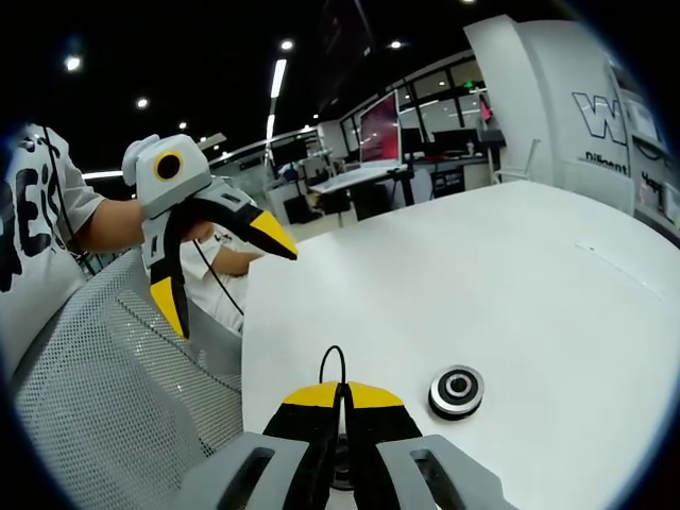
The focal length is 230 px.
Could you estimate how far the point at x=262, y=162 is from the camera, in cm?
Around 447 centimetres.
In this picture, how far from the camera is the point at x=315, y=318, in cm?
Approximately 27 centimetres.
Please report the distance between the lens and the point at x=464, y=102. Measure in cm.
Maybe 217 centimetres.
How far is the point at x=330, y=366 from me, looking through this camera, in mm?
Roughly 201 millimetres from the viewpoint.
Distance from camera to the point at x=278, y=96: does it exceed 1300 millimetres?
yes
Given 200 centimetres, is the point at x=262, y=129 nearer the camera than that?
no
